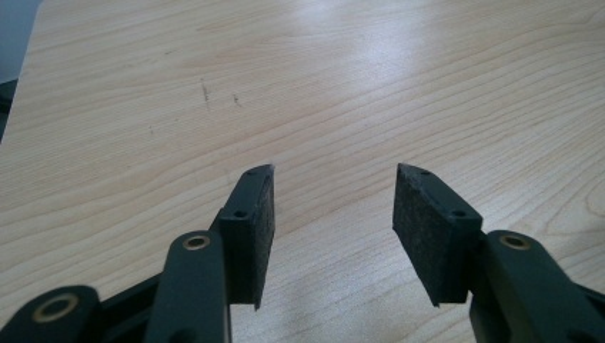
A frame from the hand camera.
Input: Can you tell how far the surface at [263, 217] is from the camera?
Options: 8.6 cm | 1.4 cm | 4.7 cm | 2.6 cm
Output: 8.6 cm
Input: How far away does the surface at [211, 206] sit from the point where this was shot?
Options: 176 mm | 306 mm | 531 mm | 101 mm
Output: 176 mm
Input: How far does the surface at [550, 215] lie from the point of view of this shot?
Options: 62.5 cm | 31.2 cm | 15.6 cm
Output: 15.6 cm
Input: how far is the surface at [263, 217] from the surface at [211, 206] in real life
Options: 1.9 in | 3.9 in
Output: 3.9 in
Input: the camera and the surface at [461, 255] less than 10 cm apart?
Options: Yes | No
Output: Yes
